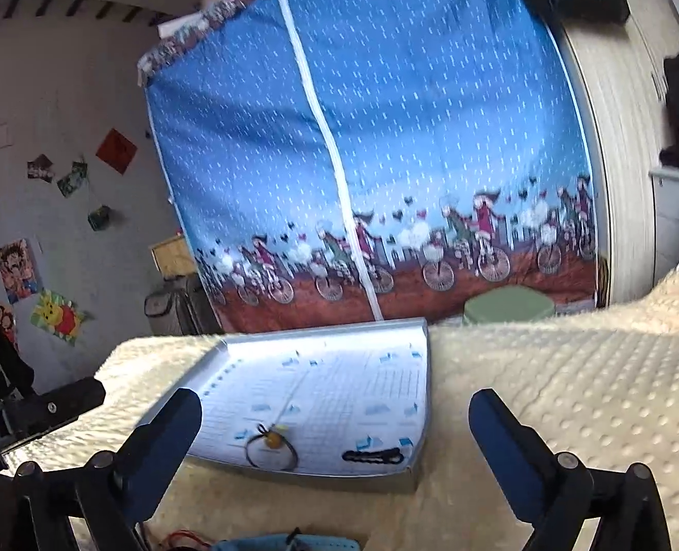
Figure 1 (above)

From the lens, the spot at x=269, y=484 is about 24.3 centimetres away.
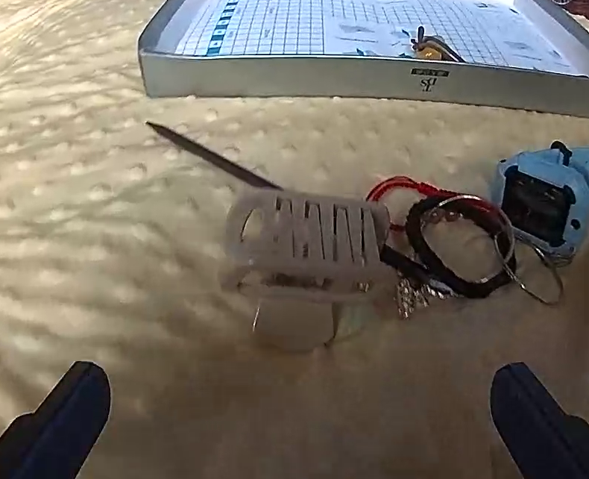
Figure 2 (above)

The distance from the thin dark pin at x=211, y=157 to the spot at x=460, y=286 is 13.6 centimetres.
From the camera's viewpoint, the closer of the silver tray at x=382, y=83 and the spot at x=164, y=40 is the silver tray at x=382, y=83.
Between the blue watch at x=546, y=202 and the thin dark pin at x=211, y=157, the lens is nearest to the blue watch.
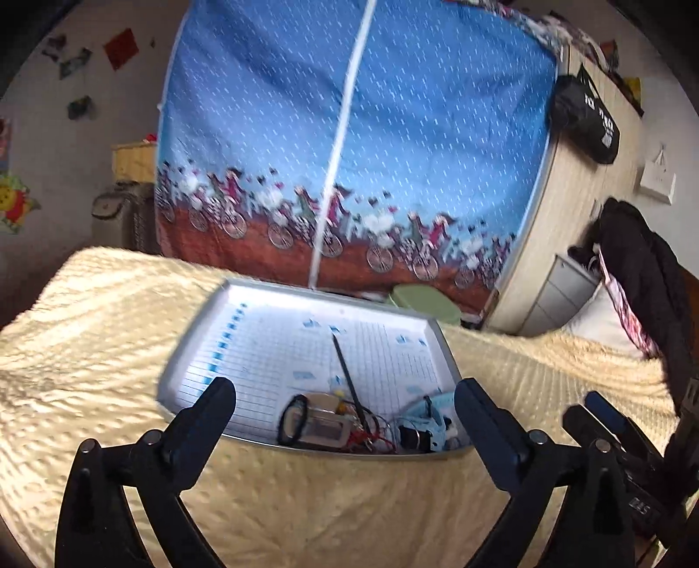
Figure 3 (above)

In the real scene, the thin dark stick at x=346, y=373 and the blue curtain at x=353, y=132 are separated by 75.6 centimetres, point to point.
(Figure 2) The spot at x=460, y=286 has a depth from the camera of 17.9 centimetres.
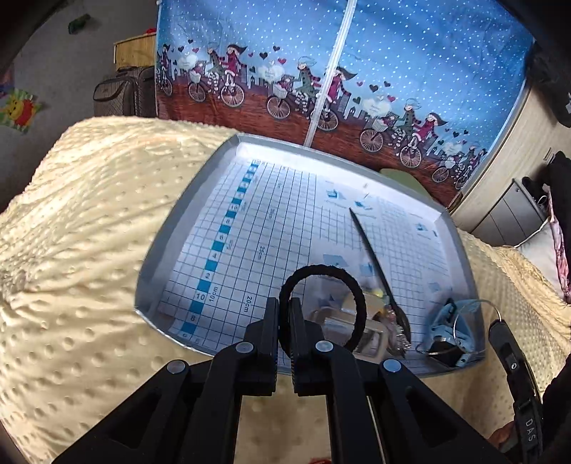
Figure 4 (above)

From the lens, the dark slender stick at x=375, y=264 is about 22.2 centimetres away.
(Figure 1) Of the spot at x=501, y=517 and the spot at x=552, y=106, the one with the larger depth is the spot at x=552, y=106.
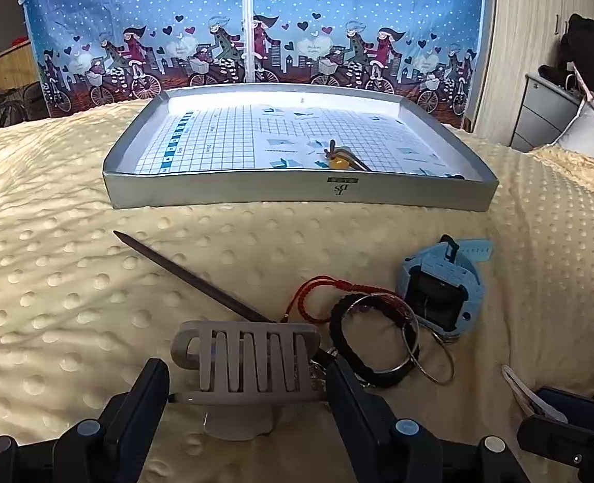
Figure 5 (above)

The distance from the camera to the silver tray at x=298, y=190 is 23.7 centimetres.
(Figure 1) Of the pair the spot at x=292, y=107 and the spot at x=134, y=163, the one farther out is the spot at x=134, y=163.
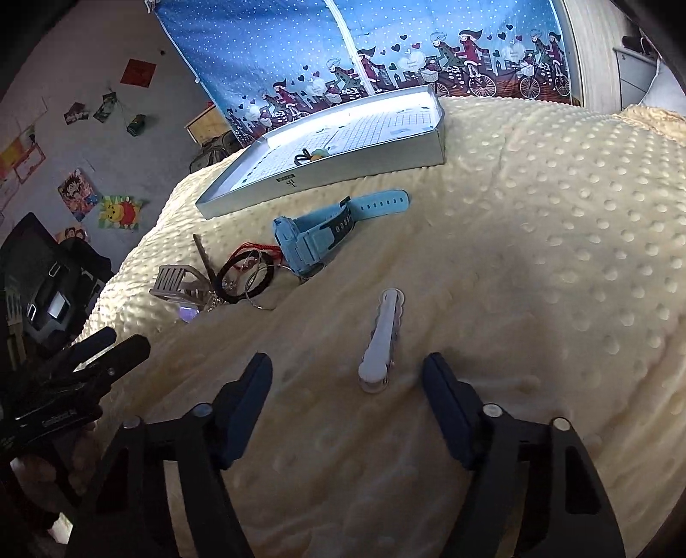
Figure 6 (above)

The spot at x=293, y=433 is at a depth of 10.7 centimetres.
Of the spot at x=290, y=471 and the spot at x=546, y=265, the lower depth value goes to the spot at x=290, y=471.
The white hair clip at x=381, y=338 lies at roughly 12.6 centimetres from the camera.
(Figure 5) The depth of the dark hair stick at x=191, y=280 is 17.2 centimetres.
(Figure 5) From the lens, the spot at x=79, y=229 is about 18.9 centimetres away.
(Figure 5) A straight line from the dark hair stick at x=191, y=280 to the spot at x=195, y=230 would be 4.8 centimetres long.
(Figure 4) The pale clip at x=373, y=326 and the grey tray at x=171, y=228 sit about 18.0 centimetres from each other.
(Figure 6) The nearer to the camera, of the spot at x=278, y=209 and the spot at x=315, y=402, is the spot at x=315, y=402.
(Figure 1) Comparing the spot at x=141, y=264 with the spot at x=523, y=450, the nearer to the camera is the spot at x=523, y=450.
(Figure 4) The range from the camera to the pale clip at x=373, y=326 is 14.9 centimetres.
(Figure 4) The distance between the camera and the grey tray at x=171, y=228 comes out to 16.8 centimetres.
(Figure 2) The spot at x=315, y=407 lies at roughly 14.2 centimetres from the camera.
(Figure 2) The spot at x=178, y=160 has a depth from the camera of 22.6 centimetres.
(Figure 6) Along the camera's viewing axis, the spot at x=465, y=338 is 11.2 centimetres out.
